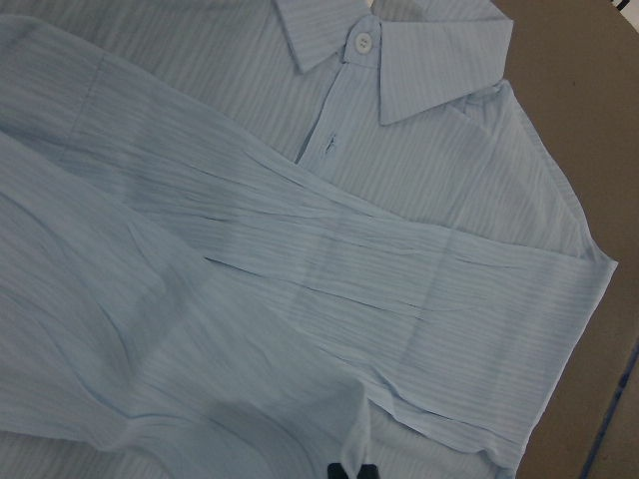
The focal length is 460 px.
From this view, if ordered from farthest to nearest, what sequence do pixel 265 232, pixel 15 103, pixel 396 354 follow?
1. pixel 396 354
2. pixel 265 232
3. pixel 15 103

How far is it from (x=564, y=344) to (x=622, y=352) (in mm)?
98

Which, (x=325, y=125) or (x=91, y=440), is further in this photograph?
(x=325, y=125)

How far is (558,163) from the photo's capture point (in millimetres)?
378

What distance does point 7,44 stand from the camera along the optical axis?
8.69 inches

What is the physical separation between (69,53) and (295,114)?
12.3 cm

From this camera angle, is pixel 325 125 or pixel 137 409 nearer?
pixel 137 409

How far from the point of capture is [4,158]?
0.208 meters

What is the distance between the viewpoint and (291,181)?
0.937 ft

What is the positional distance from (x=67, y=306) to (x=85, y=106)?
3.99 inches

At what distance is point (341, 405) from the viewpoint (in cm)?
21.1

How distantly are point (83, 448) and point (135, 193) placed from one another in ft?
0.470

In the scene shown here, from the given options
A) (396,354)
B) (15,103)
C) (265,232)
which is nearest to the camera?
(15,103)

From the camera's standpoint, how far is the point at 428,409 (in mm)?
340

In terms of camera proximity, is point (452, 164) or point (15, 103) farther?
point (452, 164)

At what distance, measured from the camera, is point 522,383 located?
0.375m

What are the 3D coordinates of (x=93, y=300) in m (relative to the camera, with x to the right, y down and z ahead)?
(-0.108, 0.028, 0.220)

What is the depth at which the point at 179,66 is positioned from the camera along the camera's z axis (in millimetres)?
254

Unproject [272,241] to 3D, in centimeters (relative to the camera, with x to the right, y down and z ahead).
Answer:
(-2.9, 0.0, 28.4)

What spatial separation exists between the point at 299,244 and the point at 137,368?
11.7cm

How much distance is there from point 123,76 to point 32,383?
159 mm

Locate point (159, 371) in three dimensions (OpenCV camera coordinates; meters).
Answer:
(-0.078, 0.063, 0.226)

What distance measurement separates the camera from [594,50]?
381 millimetres
